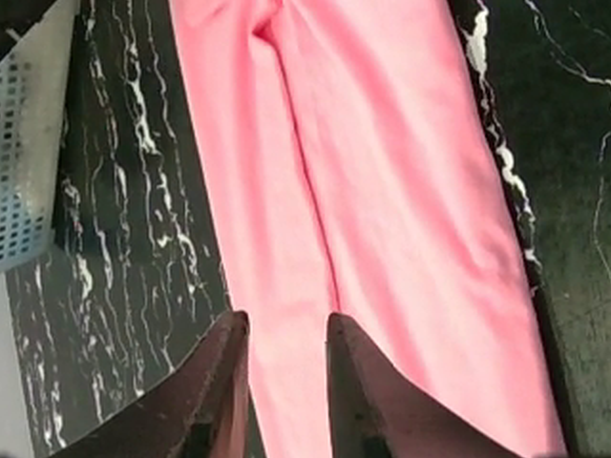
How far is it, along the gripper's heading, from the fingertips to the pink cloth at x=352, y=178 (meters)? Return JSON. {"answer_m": 0.200}
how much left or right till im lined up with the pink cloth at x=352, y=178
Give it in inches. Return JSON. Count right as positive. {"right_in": 1.3}
